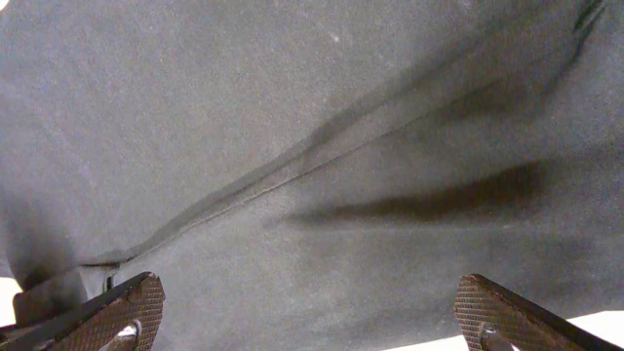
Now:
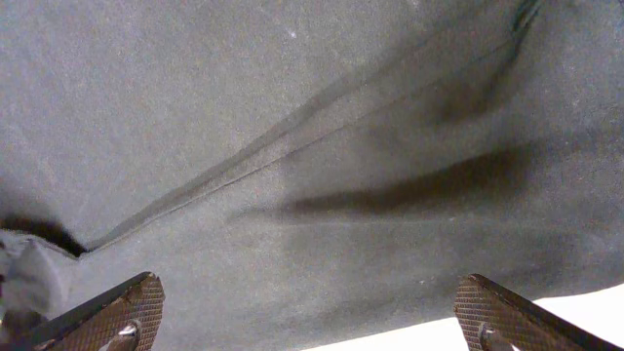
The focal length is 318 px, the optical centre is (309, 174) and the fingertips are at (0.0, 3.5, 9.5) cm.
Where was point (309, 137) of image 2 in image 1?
[353, 143]
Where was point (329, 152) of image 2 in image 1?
[373, 158]
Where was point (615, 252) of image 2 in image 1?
out of view
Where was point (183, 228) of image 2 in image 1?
[219, 234]
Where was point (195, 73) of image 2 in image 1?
[235, 78]
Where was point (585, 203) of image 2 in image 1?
out of view
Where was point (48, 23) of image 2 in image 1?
[94, 33]
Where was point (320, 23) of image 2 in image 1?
[364, 27]
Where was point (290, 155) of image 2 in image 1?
[331, 161]
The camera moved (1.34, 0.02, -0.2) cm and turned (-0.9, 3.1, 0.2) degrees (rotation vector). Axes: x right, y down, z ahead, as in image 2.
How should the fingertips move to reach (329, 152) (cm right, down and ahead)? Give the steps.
Same point in image 1: (373, 158)
Lens distortion: small
Without the rotation = (373, 158) rotated by (0.9, -3.1, -0.2) degrees = (355, 153)
Disparity in x = 355 - 329 = 26 px
Pixels from centre = 355 - 309 = 46 px
Depth = (focal length * move right - pixels from centre * move ahead) / disparity = (318 * 1.34 - 46 * (-0.2)) / 26 = (426.12 - (-9.2)) / 26 = 435.32 / 26 = 16.7 cm
Right of the camera = (x - centre x) * depth / focal length = (329 - 309) * 16.7 / 318 = 1.1 cm
Down from the camera = (y - centre y) * depth / focal length = (152 - 174) * 16.7 / 318 = -1.2 cm
Offset = (right, down, depth) - fingertips = (1.1, -1.2, 16.7) - (0.0, 3.5, 9.5) = (1.1, -4.7, 7.2) cm
Between the fingers? no
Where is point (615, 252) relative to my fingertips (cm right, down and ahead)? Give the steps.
Same point in image 1: out of view, so can't triangulate
Depth by eye ~ 14.1 cm
Right of the camera ~ 13.8 cm
Down from the camera ~ 3.5 cm
Offset = (right, down, depth) - fingertips = (13.8, 3.5, 14.1) - (0.0, 3.5, 9.5) = (13.8, 0.0, 4.6) cm
Between the fingers? no
